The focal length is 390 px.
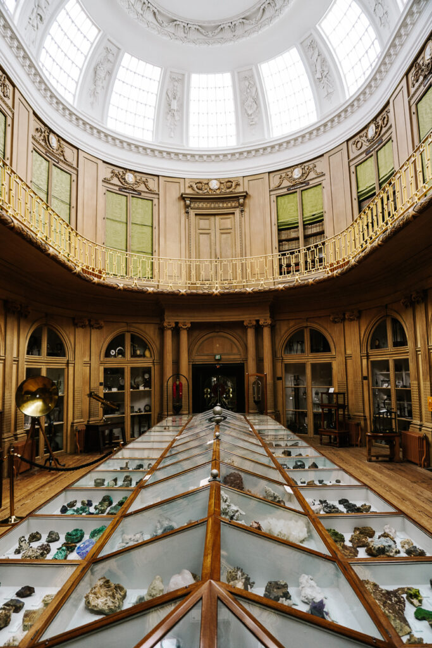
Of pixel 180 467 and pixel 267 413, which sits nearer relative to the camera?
pixel 180 467

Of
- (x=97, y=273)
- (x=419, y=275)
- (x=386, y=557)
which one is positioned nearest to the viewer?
(x=386, y=557)

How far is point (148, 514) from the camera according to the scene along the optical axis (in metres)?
2.29

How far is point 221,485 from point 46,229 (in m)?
7.70

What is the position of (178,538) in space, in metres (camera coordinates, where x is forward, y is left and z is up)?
(1.84, 0.18, -1.02)

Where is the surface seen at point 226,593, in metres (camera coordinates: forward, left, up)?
(1.32, -0.03, -0.92)

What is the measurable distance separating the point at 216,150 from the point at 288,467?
10997 millimetres

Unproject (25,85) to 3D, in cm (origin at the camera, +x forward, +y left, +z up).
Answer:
(862, 425, 532)

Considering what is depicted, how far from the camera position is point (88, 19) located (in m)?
10.4

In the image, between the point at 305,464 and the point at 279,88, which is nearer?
the point at 305,464

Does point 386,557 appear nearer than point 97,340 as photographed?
Yes

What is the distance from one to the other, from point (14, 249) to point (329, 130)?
8.96 m

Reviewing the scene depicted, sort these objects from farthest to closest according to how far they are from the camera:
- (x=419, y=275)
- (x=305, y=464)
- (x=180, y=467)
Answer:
(x=419, y=275)
(x=305, y=464)
(x=180, y=467)

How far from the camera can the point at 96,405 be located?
9.77m

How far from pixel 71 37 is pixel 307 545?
1290 cm

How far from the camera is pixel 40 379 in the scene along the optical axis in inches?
230

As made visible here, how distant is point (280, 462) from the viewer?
3549 millimetres

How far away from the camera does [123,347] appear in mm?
10570

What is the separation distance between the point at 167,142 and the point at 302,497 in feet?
40.7

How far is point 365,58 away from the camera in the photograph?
10.2 meters

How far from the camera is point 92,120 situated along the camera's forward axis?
10633 mm

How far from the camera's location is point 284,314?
35.5 ft

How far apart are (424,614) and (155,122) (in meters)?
13.6
